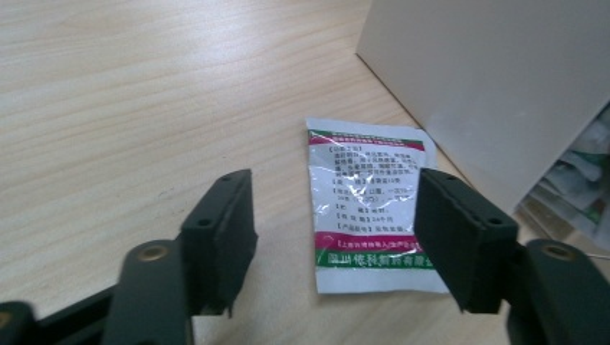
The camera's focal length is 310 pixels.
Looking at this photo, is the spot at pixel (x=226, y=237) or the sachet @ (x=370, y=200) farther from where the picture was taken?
The sachet @ (x=370, y=200) is the farther one.
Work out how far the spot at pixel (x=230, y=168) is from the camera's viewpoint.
Around 13.7cm.
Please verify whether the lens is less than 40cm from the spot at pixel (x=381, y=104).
yes
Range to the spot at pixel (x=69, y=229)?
I'd estimate 11.3cm.
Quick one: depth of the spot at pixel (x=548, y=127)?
Around 11.4cm.
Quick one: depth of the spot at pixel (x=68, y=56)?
Somewhere near 15.3cm.
